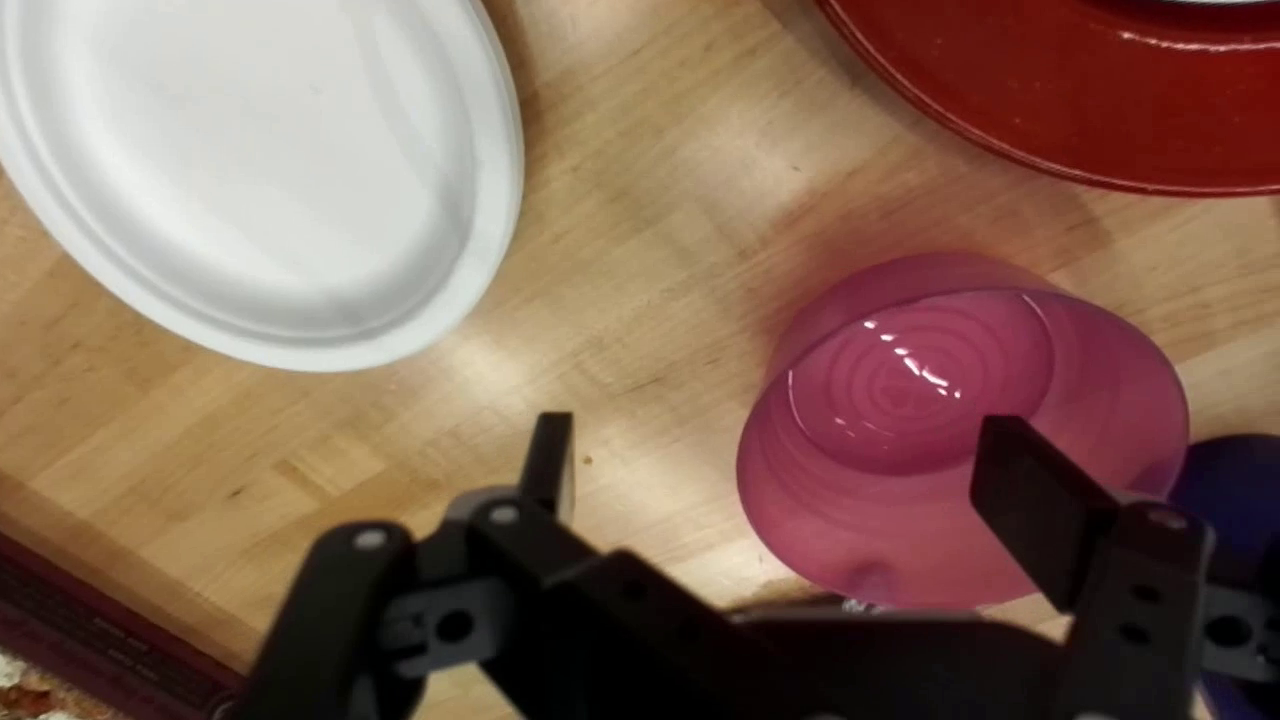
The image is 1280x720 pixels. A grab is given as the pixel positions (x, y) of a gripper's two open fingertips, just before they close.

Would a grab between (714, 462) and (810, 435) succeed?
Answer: Yes

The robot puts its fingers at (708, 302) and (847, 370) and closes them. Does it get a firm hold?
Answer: Yes

